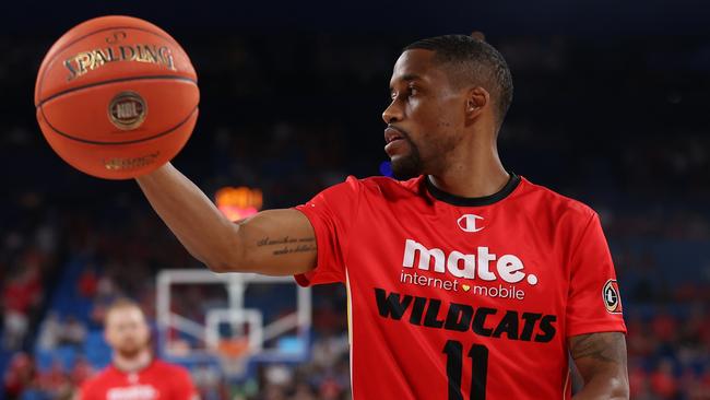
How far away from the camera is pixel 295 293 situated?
33187 millimetres

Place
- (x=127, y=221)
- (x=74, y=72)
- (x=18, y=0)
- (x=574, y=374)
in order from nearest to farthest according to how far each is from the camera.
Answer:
(x=74, y=72) → (x=574, y=374) → (x=18, y=0) → (x=127, y=221)

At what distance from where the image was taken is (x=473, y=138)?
207 inches

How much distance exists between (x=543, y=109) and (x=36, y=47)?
11.5 metres

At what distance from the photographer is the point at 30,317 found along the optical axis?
30.1 meters

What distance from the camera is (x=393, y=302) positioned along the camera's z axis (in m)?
4.89

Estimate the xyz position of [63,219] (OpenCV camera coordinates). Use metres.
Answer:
(-6.02, 0.40, 36.59)

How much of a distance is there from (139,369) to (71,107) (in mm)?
8565

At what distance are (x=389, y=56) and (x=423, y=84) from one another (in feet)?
121

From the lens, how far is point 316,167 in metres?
41.2

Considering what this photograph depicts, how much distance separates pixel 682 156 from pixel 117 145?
37870 millimetres

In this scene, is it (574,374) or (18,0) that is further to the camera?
(18,0)

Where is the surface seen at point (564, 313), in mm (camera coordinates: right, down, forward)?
(584, 316, 4941)

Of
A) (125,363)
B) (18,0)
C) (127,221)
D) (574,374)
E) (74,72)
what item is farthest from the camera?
(127,221)

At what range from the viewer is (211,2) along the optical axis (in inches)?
1207

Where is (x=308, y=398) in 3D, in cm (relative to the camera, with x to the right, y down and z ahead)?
(-58, 250, 2228)

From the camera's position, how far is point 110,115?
169 inches

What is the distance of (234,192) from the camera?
1276 inches

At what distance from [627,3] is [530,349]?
2582cm

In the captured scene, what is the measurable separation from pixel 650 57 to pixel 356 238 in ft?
112

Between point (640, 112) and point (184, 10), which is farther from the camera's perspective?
point (640, 112)

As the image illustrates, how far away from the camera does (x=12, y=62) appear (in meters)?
39.7
